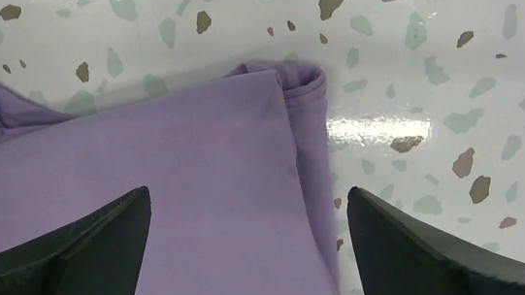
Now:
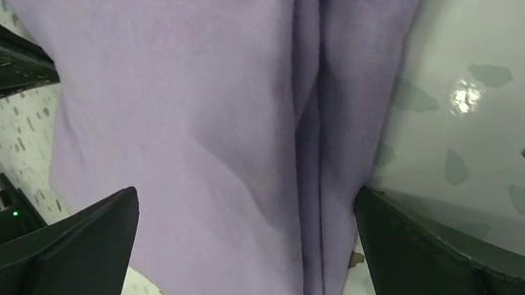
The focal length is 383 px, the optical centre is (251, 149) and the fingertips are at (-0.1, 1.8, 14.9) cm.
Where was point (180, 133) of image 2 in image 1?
[204, 234]
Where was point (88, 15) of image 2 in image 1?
[90, 190]
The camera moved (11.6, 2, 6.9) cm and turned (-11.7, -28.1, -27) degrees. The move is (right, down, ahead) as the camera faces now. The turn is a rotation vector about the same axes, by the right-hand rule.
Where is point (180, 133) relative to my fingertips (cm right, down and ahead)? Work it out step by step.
In image 1: (204, 234)
Lens distortion: small
Corrected for the turn = (204, 234) rotated by (11.7, 28.1, 27) degrees = (374, 172)
Disparity in x = 374 - 180 = 194 px
Pixels from centre = 374 - 251 = 123 px
Depth = (focal length · move right - pixels from centre · move ahead) / disparity = (383 · 11.6 - 123 · 6.9) / 194 = (4442.8 - 848.7) / 194 = 3594.1 / 194 = 18.5 cm
Right of the camera = (x - centre x) · depth / focal length = (180 - 251) · 18.5 / 383 = -3.4 cm
Down from the camera = (y - centre y) · depth / focal length = (133 - 149) · 18.5 / 383 = -0.8 cm
Offset = (right, down, depth) - fingertips = (-3.4, -0.8, 18.5) - (-0.1, 1.8, 14.9) = (-3.3, -2.6, 3.6) cm
If I closed now, would that point be between the fingertips? no
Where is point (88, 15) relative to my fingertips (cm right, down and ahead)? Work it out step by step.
In image 1: (90, 190)
Lens distortion: small
Corrected for the turn = (90, 190) rotated by (11.7, 28.1, 27) degrees = (297, 82)
Disparity in x = 297 - 88 = 209 px
Pixels from centre = 297 - 251 = 46 px
Depth = (focal length · move right - pixels from centre · move ahead) / disparity = (383 · 11.6 - 46 · 6.9) / 209 = (4442.8 - 317.4) / 209 = 4125.4 / 209 = 19.7 cm
Right of the camera ≈ -8.5 cm
Down from the camera ≈ -7.0 cm
Offset = (right, down, depth) - fingertips = (-8.5, -7.0, 19.7) - (-0.1, 1.8, 14.9) = (-8.4, -8.8, 4.8) cm
If I closed now, would that point be between the fingertips? no
